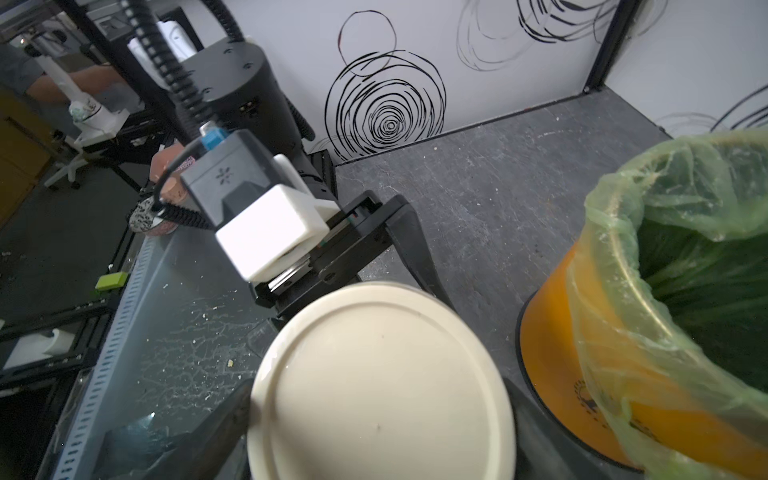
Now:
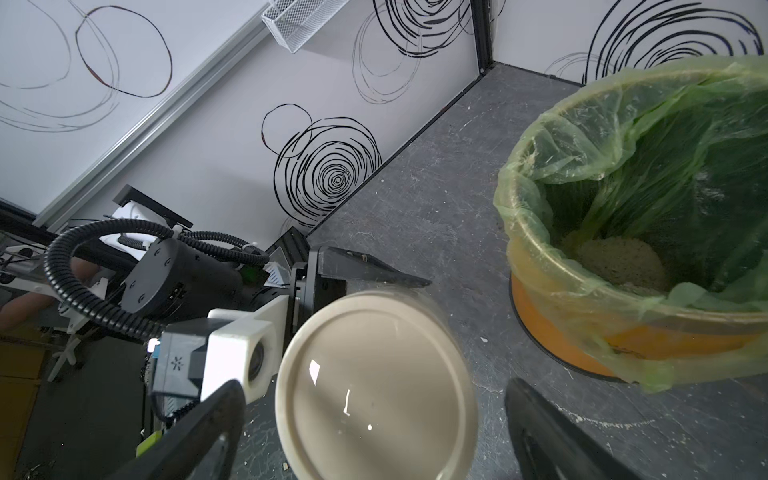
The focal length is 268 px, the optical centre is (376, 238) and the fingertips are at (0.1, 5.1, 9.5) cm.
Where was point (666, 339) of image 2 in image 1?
[724, 443]
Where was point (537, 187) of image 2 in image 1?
[643, 212]
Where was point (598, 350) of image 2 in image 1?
[615, 414]
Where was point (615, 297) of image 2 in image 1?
[706, 369]
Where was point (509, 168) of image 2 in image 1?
[623, 174]
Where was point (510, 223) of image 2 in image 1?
[600, 232]
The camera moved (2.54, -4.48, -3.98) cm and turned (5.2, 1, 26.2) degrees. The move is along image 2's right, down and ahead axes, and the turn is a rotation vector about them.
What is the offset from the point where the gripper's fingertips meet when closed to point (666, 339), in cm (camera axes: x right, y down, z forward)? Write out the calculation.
Match in image 1: (724, 443)
Lens distortion: small
Without the rotation = (724, 443) rotated by (-5.2, -1, -26.2) degrees = (788, 294)
Shift in x = 788 − 666 = 122 px
Pixels from centre = 788 − 376 = 412 px
Depth = (focal length × move right − pixels from centre × move ahead) / shift = (268 × 2.54 − 412 × (-3.98)) / 122 = (680.72 − (-1639.76)) / 122 = 2320.48 / 122 = 19.0 cm
Right of the camera ≈ 20.7 cm
Down from the camera ≈ 6.7 cm
From the fingertips = (right, down, depth) − fingertips = (20.7, 6.7, 19.0) − (0.1, 5.1, 9.5) = (20.6, 1.6, 9.5) cm
Would closing now pinch that exact spot? no
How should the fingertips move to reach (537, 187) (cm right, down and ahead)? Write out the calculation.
Match in image 1: (643, 212)
Lens distortion: small
Without the rotation = (643, 212) rotated by (-5.2, -1, -26.2) degrees = (596, 126)
Shift in y = 126 − 187 = -61 px
Pixels from centre = 126 − 238 = -112 px
Depth = (focal length × move down − pixels from centre × move ahead) / shift = (268 × (-4.48) − (-112) × (-3.98)) / (-61) = (-1200.64 − 445.76) / (-61) = -1646.4 / (-61) = 27.0 cm
Right of the camera ≈ 16.3 cm
Down from the camera ≈ -4.8 cm
From the fingertips = (right, down, depth) − fingertips = (16.3, -4.8, 27.0) − (0.1, 5.1, 9.5) = (16.2, -9.9, 17.5) cm
Would closing now pinch that exact spot? no
